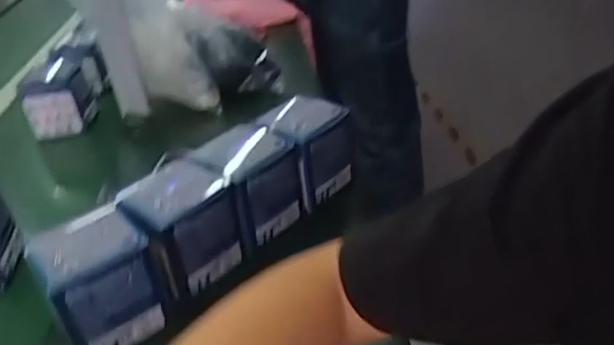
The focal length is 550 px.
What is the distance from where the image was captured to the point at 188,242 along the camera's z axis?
471 mm

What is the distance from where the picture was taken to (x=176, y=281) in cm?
48.0

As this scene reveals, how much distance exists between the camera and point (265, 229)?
1.801 ft

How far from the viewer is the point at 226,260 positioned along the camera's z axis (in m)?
0.513

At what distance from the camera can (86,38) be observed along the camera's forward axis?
97.9 centimetres

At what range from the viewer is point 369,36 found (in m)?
1.264

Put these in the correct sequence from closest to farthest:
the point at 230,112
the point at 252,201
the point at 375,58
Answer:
the point at 252,201, the point at 230,112, the point at 375,58

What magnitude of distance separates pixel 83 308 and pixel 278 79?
56.1cm

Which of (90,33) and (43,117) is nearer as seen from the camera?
(43,117)

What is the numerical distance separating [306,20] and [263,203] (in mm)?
757

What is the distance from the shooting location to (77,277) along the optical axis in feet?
1.325

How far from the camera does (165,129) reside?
0.832 metres

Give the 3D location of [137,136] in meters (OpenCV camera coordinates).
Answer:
(-0.256, -0.055, 0.826)

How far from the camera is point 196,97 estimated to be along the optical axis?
0.841 m

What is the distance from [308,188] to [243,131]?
3.59 inches

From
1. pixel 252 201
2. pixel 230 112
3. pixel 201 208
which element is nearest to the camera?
pixel 201 208

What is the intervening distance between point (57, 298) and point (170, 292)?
0.101m

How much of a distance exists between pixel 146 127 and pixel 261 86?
0.640ft

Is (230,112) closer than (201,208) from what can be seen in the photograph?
No

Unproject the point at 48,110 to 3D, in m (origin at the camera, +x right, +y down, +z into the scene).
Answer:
(-0.389, -0.092, 0.820)

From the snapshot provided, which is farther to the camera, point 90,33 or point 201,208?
point 90,33

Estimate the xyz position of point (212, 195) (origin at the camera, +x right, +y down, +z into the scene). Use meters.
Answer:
(-0.085, 0.020, 0.488)

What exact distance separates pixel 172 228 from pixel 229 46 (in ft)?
1.429
